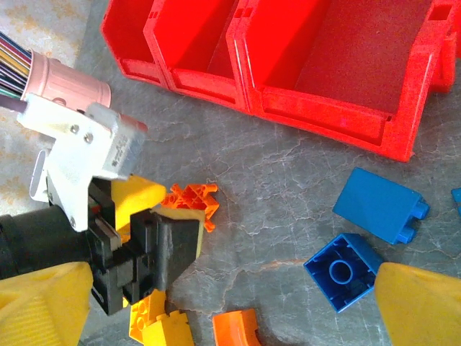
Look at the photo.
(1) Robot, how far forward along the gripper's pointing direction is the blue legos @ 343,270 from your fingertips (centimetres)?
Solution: 5.4 centimetres more.
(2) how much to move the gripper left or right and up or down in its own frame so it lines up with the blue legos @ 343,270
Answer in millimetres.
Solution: Go 65 millimetres to the right and 53 millimetres down.
